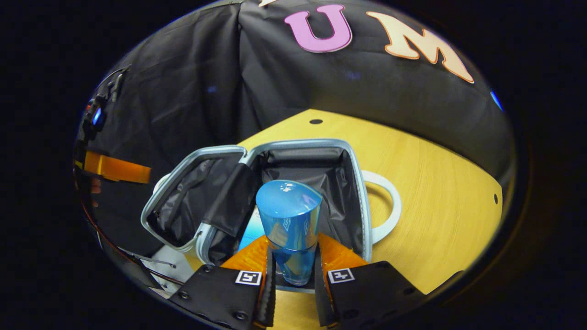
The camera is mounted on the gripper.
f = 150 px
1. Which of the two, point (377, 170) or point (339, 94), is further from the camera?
Point (339, 94).
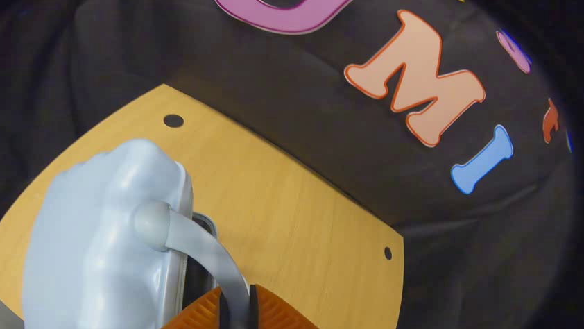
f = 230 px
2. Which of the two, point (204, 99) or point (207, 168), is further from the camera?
Point (204, 99).
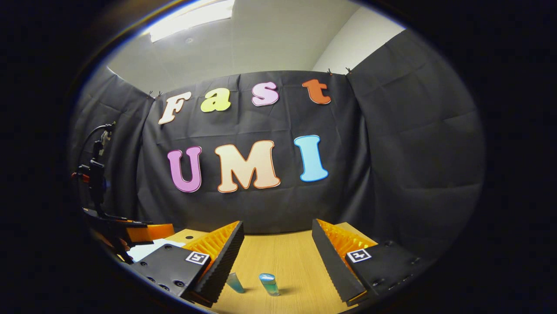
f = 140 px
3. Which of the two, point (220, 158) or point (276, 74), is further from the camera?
Point (276, 74).
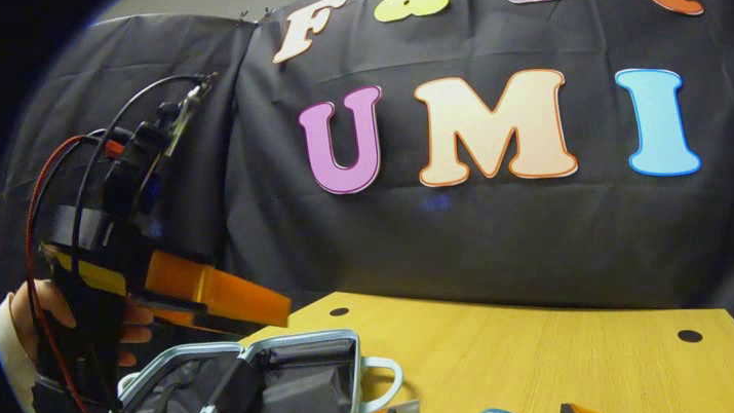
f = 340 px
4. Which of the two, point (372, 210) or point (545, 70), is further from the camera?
Point (372, 210).
